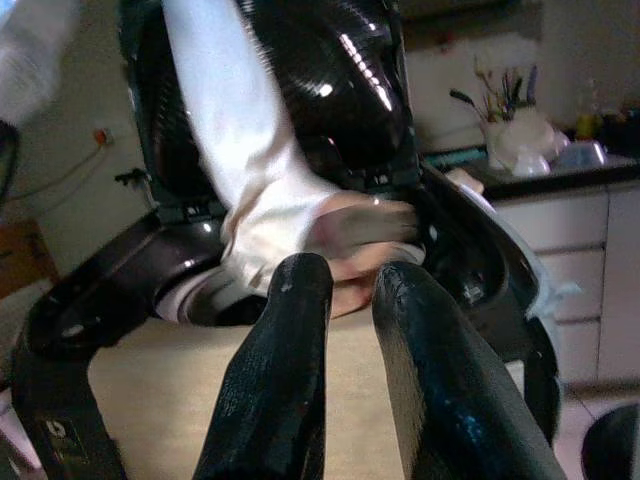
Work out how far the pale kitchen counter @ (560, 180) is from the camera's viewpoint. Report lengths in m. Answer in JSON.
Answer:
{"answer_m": 0.935}
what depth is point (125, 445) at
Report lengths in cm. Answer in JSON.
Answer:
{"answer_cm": 43.6}
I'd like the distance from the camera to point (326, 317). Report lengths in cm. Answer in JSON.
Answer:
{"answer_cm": 7.6}
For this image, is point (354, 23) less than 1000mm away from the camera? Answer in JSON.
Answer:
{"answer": true}
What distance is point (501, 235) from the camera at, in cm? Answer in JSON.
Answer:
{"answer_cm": 45.4}
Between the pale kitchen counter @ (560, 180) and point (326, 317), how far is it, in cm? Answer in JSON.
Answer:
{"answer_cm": 103.4}
